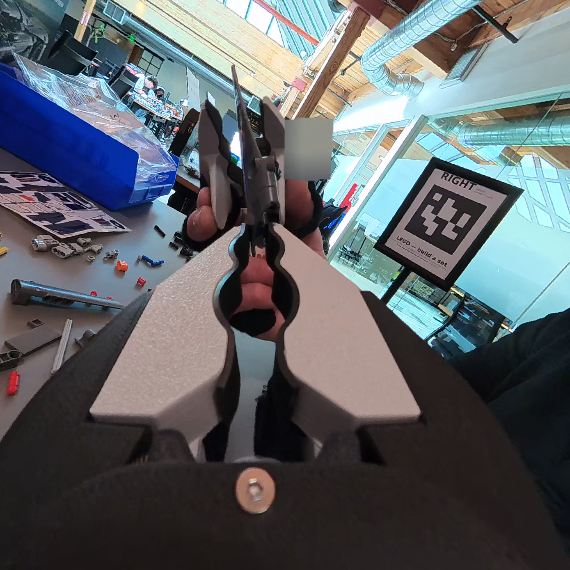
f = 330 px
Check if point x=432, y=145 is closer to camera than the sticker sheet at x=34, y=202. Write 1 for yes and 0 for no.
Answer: 0
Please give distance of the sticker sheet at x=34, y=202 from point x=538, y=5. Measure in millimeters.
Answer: 4301 mm.
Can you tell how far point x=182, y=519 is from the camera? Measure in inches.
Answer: 1.9 in.
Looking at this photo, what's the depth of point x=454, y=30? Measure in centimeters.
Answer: 373.5 cm.
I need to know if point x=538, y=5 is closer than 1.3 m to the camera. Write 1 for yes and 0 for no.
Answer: 0
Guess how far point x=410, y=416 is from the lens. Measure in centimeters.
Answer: 6.8 cm.
